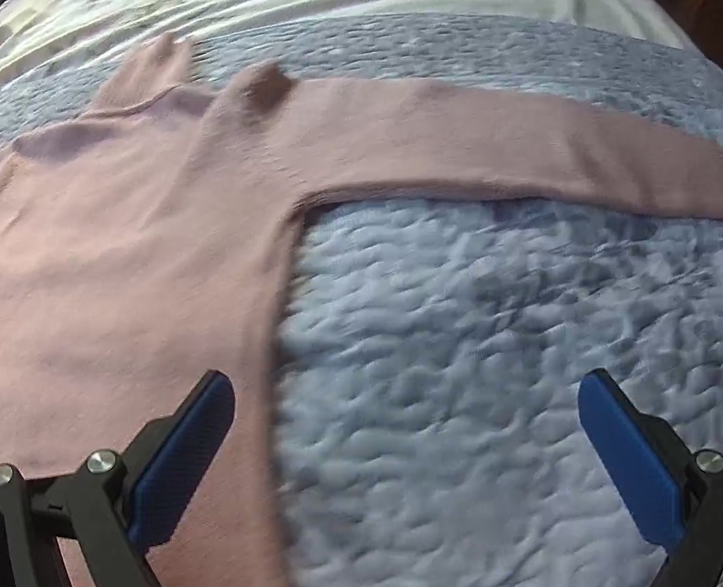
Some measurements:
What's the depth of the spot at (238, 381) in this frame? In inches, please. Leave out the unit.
8.5
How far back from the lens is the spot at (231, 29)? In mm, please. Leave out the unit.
454
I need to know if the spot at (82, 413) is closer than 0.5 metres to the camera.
Yes.
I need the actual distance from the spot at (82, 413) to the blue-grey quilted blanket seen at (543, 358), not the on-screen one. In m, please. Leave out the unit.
0.288
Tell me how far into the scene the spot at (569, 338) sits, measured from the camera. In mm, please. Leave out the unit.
226
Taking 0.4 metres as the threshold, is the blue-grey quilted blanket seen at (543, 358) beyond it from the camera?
No.
